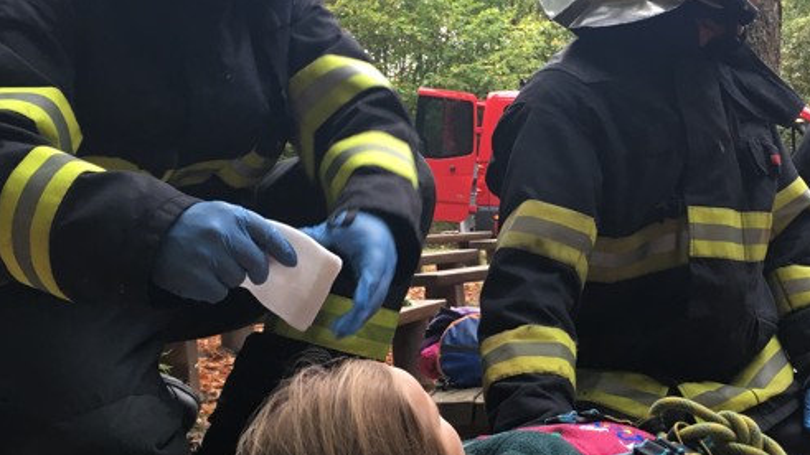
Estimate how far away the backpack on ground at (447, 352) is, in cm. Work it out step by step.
Edges: (452, 307), (452, 388)
Actual span ≈ 25.8 cm
Span in the image = 388 - 307 = 81 px
Focal length ≈ 1050 px
Distance from the camera = focal length * actual span / span in the image = 1050 * 25.8 / 81 = 334.4 cm
